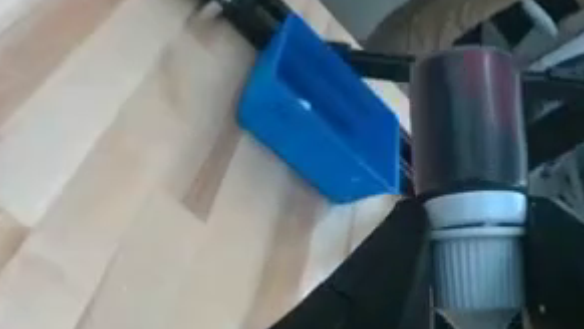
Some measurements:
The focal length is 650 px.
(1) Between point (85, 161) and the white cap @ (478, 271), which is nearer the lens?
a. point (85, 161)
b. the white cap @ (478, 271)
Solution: b.
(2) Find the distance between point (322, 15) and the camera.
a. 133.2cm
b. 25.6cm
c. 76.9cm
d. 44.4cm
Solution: c.
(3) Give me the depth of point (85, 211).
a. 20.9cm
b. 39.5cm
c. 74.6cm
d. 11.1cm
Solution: b.
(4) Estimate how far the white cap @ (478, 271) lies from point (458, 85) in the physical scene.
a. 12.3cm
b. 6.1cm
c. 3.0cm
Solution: c.
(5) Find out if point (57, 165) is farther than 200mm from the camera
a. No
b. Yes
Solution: b.
